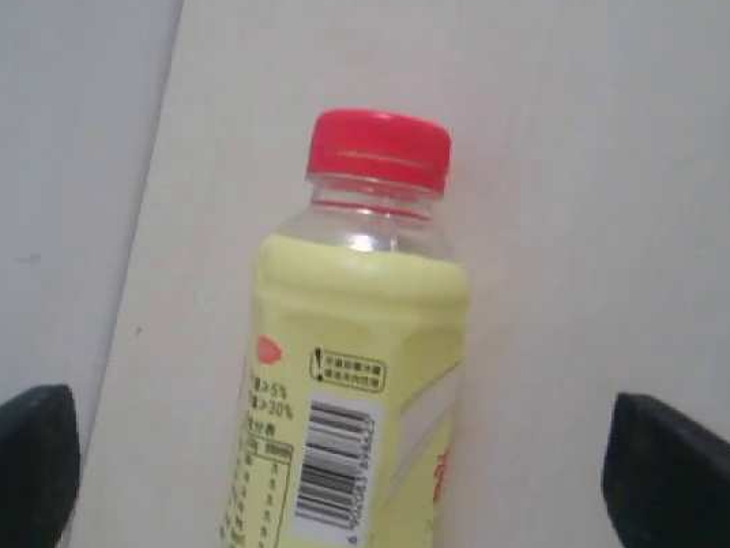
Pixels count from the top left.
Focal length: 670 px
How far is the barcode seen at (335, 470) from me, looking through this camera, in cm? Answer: Around 16.7cm
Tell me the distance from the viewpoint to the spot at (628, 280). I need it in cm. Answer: Around 19.5cm
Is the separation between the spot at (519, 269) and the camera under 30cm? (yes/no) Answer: Yes
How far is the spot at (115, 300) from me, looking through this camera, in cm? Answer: Around 27.9cm
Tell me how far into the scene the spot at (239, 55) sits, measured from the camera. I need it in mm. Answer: Around 254mm
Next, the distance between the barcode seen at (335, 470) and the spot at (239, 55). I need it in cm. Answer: Around 16.3cm
